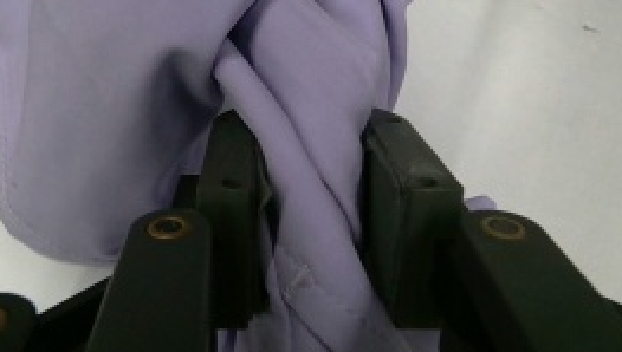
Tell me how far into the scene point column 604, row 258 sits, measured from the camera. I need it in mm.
182 mm
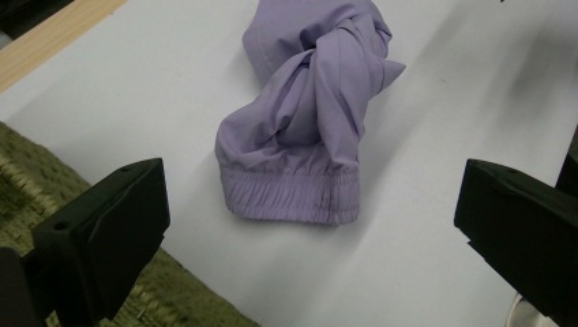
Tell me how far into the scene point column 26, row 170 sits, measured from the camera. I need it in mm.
139 mm
